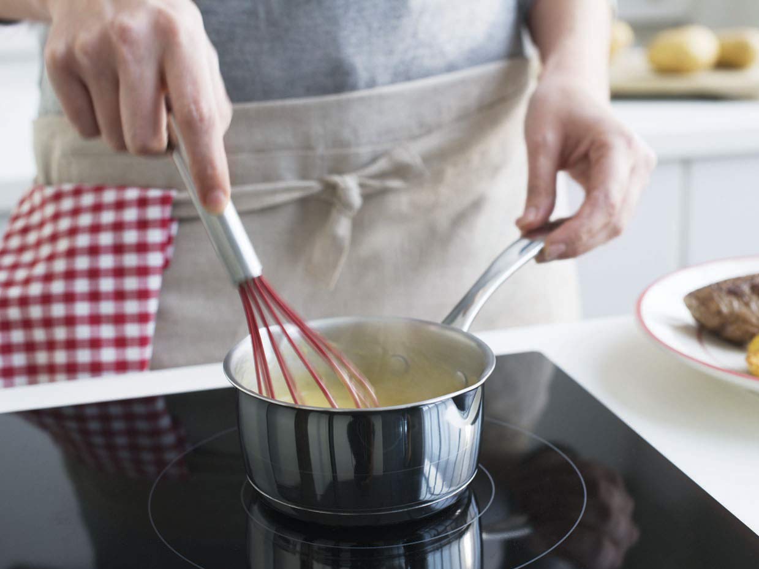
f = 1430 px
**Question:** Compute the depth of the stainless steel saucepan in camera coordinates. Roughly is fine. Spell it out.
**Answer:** Seventy-four centimetres.

